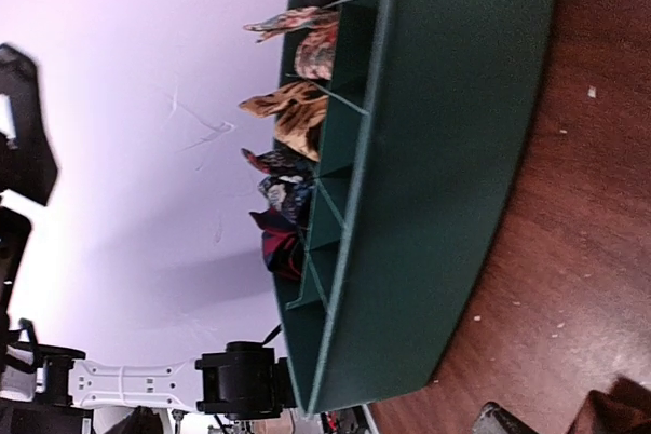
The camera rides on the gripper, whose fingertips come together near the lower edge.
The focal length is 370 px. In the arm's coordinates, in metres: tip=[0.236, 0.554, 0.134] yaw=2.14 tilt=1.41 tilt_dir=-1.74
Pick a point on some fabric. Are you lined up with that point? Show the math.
Fabric: at (299, 120)
Going straight down, the gripper lands at: (575, 384)
Gap right in the image ≈ -0.118 m
Gap up in the image ≈ 0.186 m
Image right, in the arm's axes = (cos(yaw), sin(yaw)) = (cos(2.14), sin(2.14)) = (-0.539, 0.842)
Image up, in the arm's axes = (-sin(yaw), cos(yaw)) = (-0.842, -0.539)
Move = gap right × image right + gap up × image up = -0.118 × (-0.539, 0.842) + 0.186 × (-0.842, -0.539) = (-0.093, -0.200) m
New position = tip + move = (0.236, 0.554) + (-0.093, -0.200) = (0.143, 0.354) m
Length of the move = √((-0.093)² + (-0.200)²) = 0.221 m
Lined up (within 0.02 m)? 0.221 ≥ 0.02, so no
